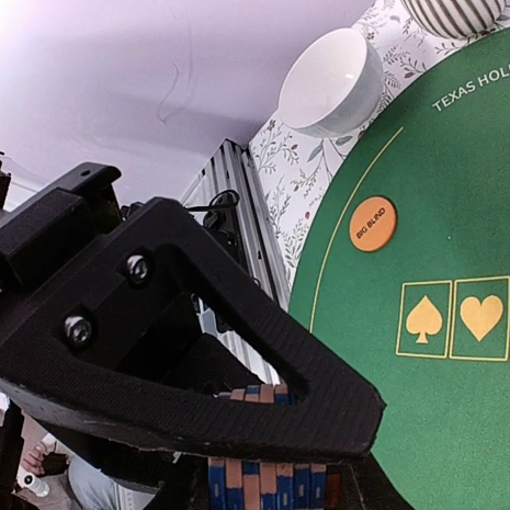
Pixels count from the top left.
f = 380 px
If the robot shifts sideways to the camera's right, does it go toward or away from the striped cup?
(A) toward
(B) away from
(A)

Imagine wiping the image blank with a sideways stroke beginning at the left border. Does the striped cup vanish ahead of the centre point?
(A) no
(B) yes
(A)

